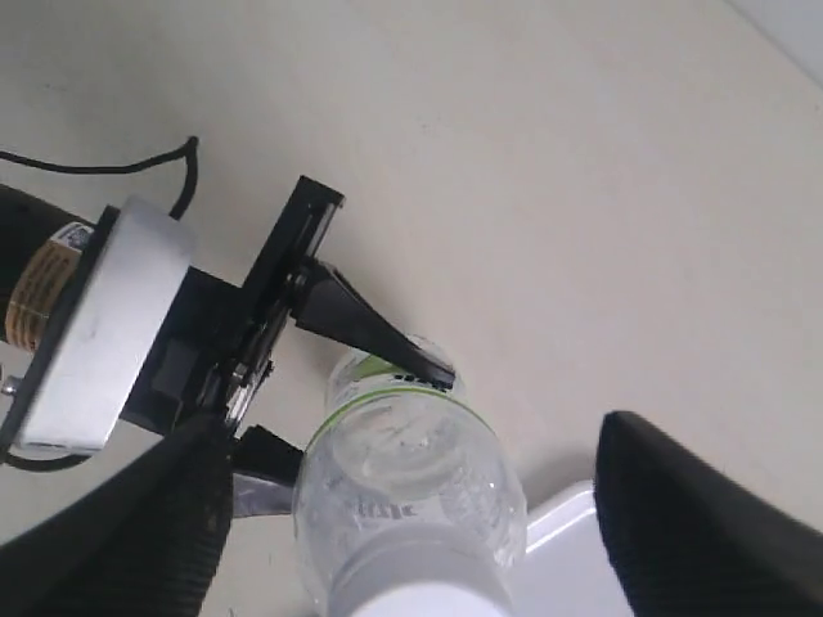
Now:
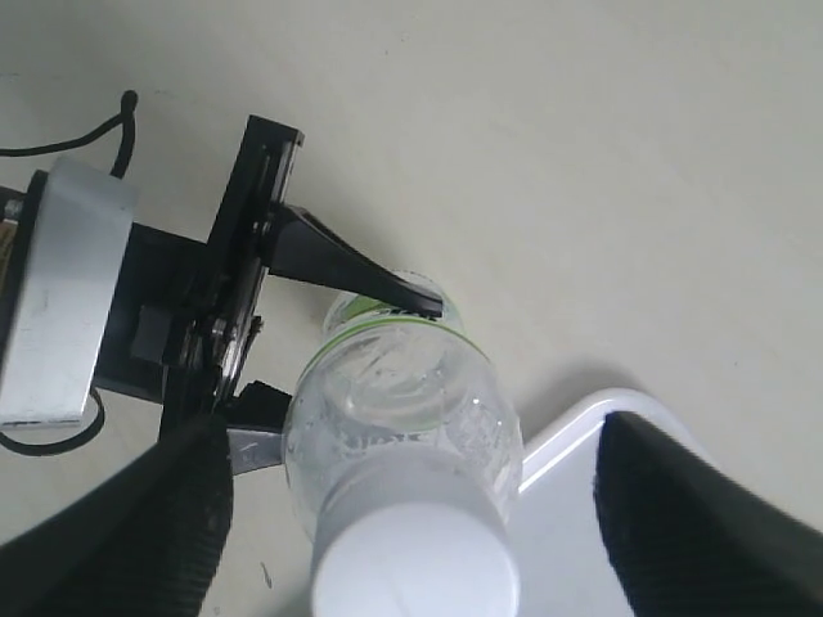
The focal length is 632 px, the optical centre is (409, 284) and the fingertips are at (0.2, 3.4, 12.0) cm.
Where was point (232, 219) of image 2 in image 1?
[268, 268]
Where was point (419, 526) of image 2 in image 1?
[431, 607]
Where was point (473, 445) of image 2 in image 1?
[469, 519]
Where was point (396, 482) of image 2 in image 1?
[413, 562]
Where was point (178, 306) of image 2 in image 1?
[205, 345]
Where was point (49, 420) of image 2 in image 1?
[73, 446]
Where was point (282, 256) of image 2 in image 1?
[311, 310]
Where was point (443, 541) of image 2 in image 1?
out of view
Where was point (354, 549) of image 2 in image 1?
out of view
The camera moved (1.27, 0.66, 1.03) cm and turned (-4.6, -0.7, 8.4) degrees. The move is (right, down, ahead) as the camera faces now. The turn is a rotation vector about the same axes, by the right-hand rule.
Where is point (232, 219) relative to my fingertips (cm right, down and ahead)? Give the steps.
Match in image 1: (268, 268)
Lens distortion: small
Corrected for the turn = (268, 268) rotated by (4.6, 0.7, -8.4) degrees = (271, 238)
Disparity in x = 271 − 232 = 39 px
Pixels from centre = 271 − 409 = -138 px
Depth = (focal length × move right − pixels from centre × move ahead) / disparity = (632 × 1.27 − (-138) × 1.03) / 39 = (802.64 − (-142.14)) / 39 = 944.78 / 39 = 24.2 cm
Right of the camera = (x − centre x) × depth / focal length = (232 − 409) × 24.2 / 632 = -6.8 cm
Down from the camera = (y − centre y) × depth / focal length = (219 − 284) × 24.2 / 632 = -2.5 cm
Offset = (right, down, depth) − fingertips = (-6.8, -2.5, 24.2) − (0.2, 3.4, 12.0) = (-7.0, -5.9, 12.2) cm
Between the fingers? no
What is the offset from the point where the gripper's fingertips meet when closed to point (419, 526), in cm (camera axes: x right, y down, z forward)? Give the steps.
Match in image 1: (431, 607)
Lens distortion: small
Corrected for the turn = (431, 607) rotated by (4.6, 0.7, -8.4) degrees = (479, 539)
Disparity in x = 479 − 419 = 60 px
Pixels from centre = 479 − 409 = 70 px
Depth = (focal length × move right − pixels from centre × move ahead) / disparity = (632 × 1.27 − 70 × 1.03) / 60 = (802.64 − 72.1) / 60 = 730.54 / 60 = 12.2 cm
Right of the camera = (x − centre x) × depth / focal length = (419 − 409) × 12.2 / 632 = 0.2 cm
Down from the camera = (y − centre y) × depth / focal length = (526 − 284) × 12.2 / 632 = 4.7 cm
Offset = (right, down, depth) − fingertips = (0.2, 4.7, 12.2) − (0.2, 3.4, 12.0) = (0.0, 1.3, 0.2) cm
Between the fingers? maybe
